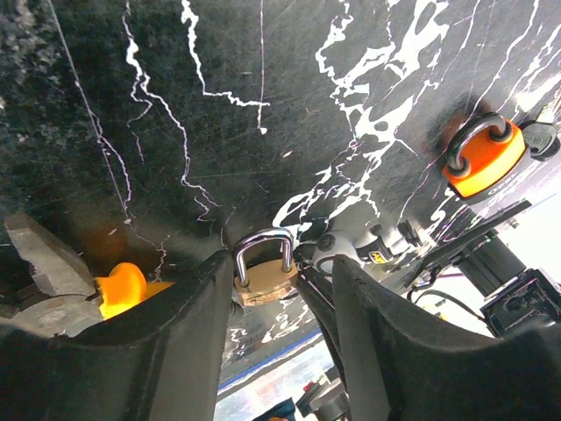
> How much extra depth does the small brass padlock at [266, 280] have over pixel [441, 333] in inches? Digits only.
4.5
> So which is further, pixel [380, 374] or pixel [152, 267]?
pixel [152, 267]
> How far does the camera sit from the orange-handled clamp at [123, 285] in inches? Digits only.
4.6
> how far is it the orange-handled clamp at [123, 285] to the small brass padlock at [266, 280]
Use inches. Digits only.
3.1
